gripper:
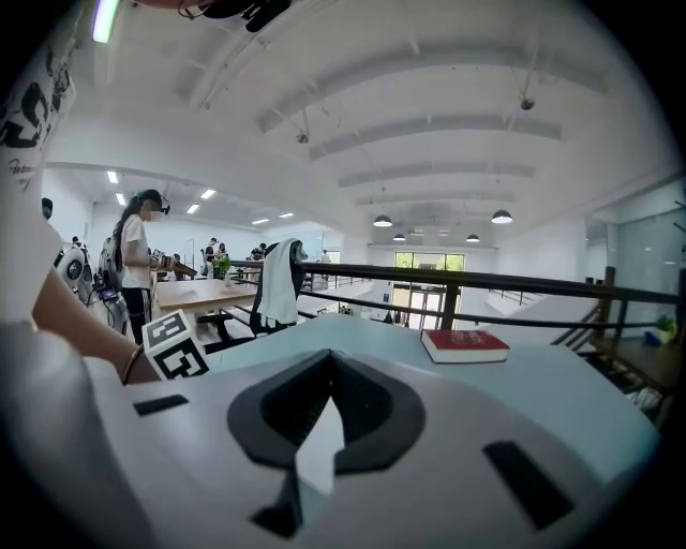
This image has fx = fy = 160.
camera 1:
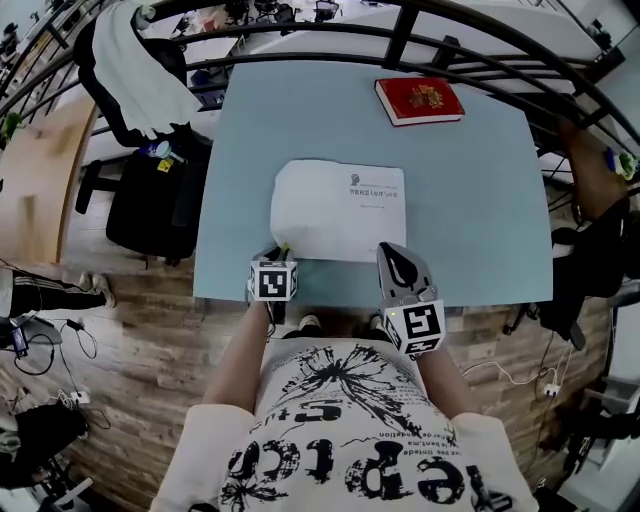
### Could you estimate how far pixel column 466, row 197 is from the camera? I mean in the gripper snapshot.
about 13ft

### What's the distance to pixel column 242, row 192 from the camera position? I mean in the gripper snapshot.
about 8ft

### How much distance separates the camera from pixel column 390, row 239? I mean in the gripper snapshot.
about 21ft

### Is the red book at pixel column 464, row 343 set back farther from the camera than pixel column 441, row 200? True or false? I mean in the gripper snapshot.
false

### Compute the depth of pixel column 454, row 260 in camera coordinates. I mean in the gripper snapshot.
about 17ft

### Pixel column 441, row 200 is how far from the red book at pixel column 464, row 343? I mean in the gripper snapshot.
about 18ft

